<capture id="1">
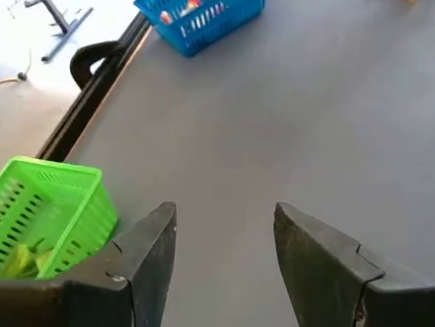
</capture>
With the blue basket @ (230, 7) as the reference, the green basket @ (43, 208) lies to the left in the picture.
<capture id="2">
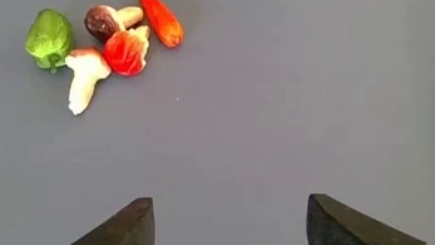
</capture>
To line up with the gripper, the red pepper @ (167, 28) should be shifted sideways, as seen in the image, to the right.
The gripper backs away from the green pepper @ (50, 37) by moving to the right.
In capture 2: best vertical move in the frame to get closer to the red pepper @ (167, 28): up
